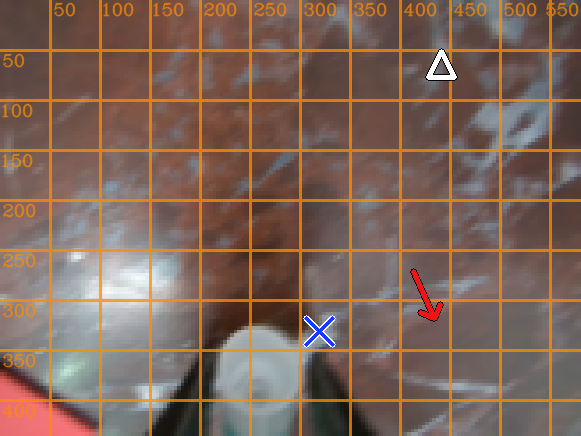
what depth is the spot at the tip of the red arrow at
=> 10.8 cm
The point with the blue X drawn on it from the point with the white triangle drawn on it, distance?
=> 8.9 cm
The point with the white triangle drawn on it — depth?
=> 7.4 cm
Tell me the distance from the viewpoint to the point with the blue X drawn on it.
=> 9.9 cm
